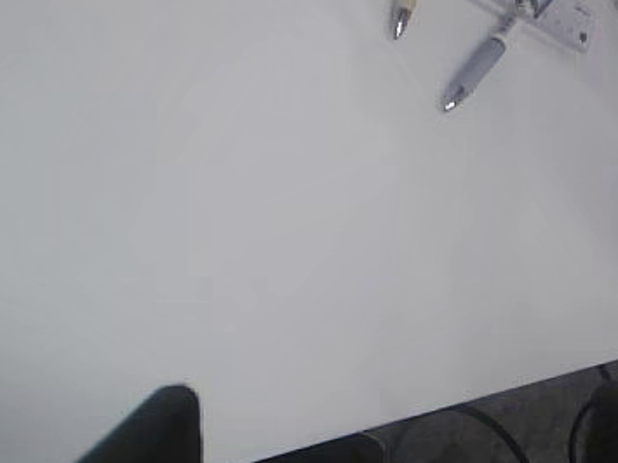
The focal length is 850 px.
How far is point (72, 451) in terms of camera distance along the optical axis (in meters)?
0.375

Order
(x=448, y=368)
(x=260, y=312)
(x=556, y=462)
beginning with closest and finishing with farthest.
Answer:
(x=260, y=312) → (x=448, y=368) → (x=556, y=462)

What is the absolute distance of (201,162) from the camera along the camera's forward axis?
1.353ft

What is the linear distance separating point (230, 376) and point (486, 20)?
25.5cm

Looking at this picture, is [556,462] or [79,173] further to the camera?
[556,462]

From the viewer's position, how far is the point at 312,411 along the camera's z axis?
0.425 meters

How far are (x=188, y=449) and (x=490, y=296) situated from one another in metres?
0.385

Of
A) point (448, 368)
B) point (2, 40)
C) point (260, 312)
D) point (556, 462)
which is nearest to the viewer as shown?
point (2, 40)

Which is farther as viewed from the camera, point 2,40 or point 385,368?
point 385,368

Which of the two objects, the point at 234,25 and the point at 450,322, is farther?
the point at 450,322

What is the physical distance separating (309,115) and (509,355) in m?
0.178

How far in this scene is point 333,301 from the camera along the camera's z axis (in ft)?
1.428

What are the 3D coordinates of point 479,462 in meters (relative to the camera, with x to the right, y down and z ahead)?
(0.298, 0.403, 1.487)

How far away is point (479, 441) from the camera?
1.489 metres

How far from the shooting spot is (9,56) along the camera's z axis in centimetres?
38.0

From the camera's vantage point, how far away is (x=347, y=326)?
1.435 feet

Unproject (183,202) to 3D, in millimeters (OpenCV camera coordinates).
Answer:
(-58, -13, 407)

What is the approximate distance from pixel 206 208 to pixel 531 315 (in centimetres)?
20.4

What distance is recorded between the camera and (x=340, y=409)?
0.432m

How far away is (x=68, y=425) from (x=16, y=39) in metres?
0.167

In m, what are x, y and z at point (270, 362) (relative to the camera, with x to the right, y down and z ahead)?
(-0.018, 0.063, 0.418)

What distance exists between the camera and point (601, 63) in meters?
0.534
